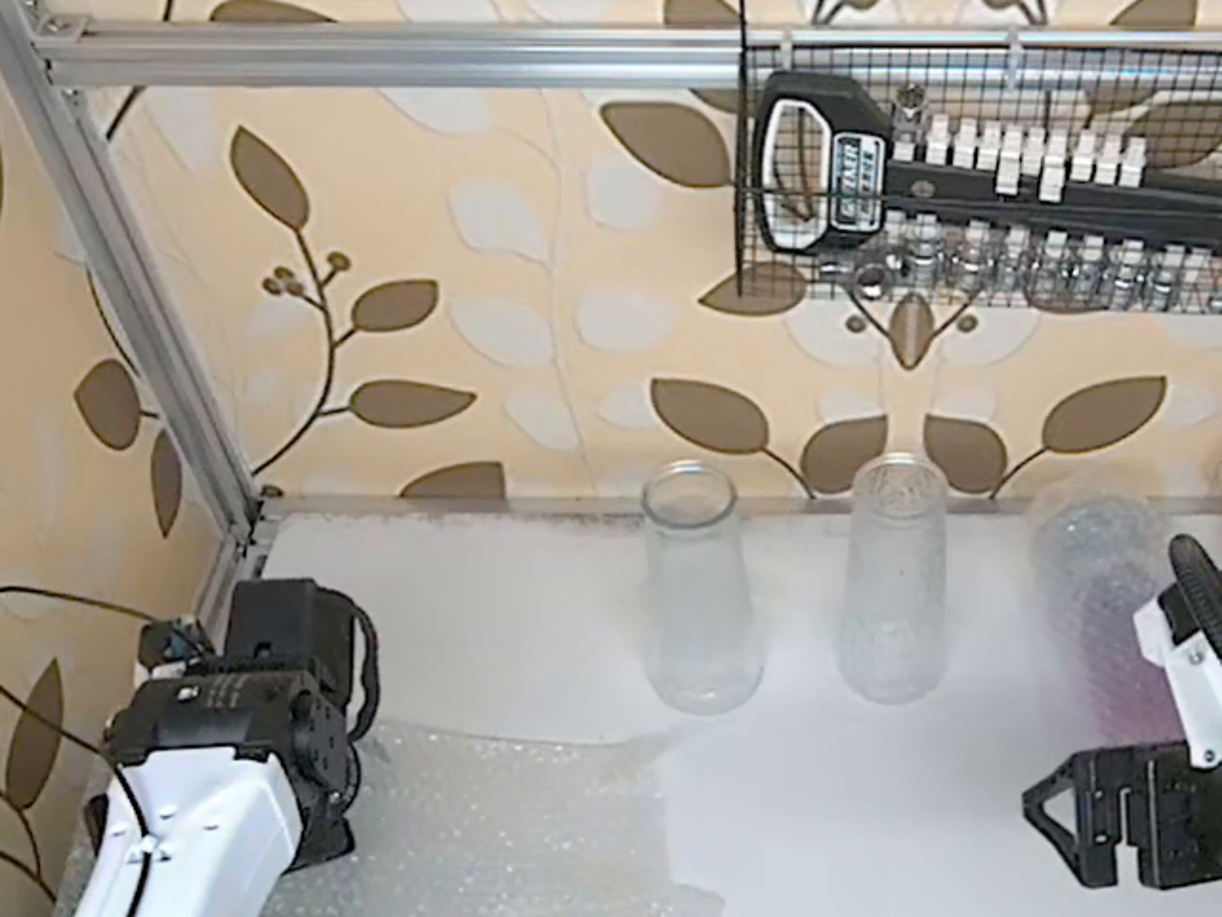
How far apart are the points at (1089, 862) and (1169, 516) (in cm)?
62.9
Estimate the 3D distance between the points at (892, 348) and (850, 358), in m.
0.035
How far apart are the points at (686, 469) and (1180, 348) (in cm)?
43.4
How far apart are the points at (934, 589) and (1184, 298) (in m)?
0.265
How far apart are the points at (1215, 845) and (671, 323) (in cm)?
65.7
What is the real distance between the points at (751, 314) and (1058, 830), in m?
0.573
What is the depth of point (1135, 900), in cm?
98.9
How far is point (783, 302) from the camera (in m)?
1.120
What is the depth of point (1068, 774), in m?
0.682
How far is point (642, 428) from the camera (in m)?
1.200
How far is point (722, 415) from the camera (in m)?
1.193
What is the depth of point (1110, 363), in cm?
114.9
